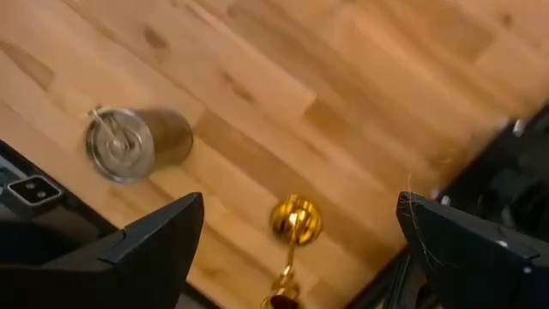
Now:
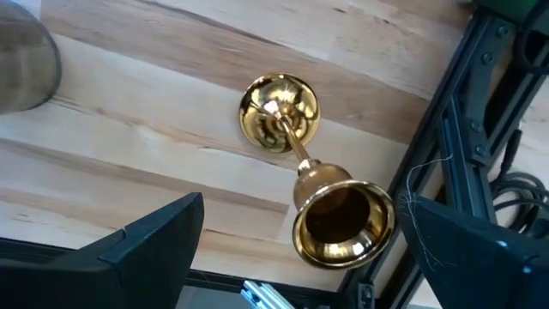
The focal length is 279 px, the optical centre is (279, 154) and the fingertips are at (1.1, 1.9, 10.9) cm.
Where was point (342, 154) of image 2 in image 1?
[326, 261]
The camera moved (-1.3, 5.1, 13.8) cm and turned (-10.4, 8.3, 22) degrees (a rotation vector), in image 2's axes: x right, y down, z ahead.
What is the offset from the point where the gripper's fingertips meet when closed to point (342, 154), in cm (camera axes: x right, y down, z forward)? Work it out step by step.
In image 1: (326, 261)
Lens distortion: small
Corrected for the turn = (326, 261) rotated by (10.4, -8.3, -22) degrees = (310, 190)
Shift in y = 190 − 154 = 36 px
Pixels from centre = 190 − 154 = 36 px
Depth = (focal length × move down − pixels from centre × move ahead) / shift = (279 × 5.1 − 36 × 13.8) / 36 = (1422.9 − 496.8) / 36 = 926.1 / 36 = 25.7 cm
Right of the camera = (x − centre x) × depth / focal length = (342 − 279) × 25.7 / 279 = 5.8 cm
Down from the camera = (y − centre y) × depth / focal length = (154 − 154) × 25.7 / 279 = 0.0 cm
Offset = (right, down, depth) − fingertips = (5.8, 0.0, 25.7) − (1.1, 1.9, 10.9) = (4.7, -1.9, 14.8) cm
Would closing now pinch that exact spot? no
